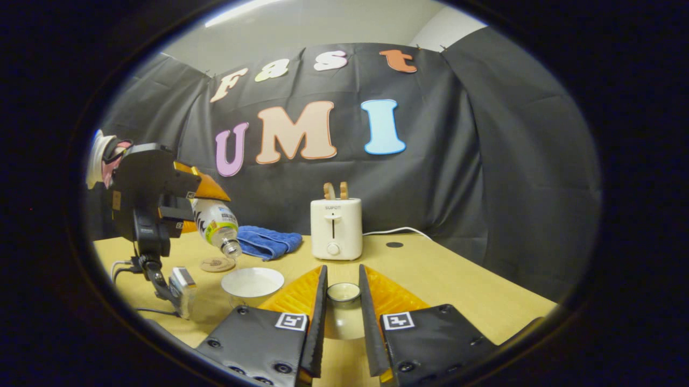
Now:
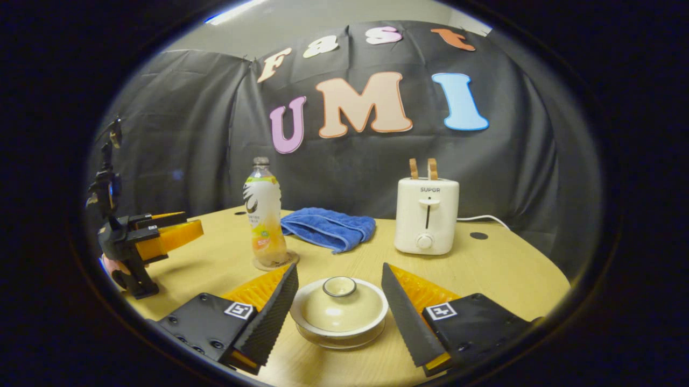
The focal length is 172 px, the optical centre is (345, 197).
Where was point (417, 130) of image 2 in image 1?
[341, 156]
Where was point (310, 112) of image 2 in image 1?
[250, 138]
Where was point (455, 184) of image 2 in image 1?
[357, 201]
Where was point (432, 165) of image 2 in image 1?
[342, 187]
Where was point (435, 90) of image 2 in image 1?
[362, 117]
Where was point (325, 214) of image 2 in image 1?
[257, 230]
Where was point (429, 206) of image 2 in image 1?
[333, 220]
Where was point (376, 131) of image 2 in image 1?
[305, 158]
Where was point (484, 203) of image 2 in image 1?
[402, 217]
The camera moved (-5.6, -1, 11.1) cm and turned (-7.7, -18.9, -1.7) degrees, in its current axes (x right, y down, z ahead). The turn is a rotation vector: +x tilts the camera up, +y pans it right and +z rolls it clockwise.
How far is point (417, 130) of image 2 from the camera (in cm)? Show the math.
Same point in image 1: (341, 156)
Lens distortion: too large to triangulate
Depth ≈ 59.8 cm
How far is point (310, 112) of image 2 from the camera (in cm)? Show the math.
Same point in image 1: (250, 138)
Lens distortion: too large to triangulate
Depth ≈ 76.2 cm
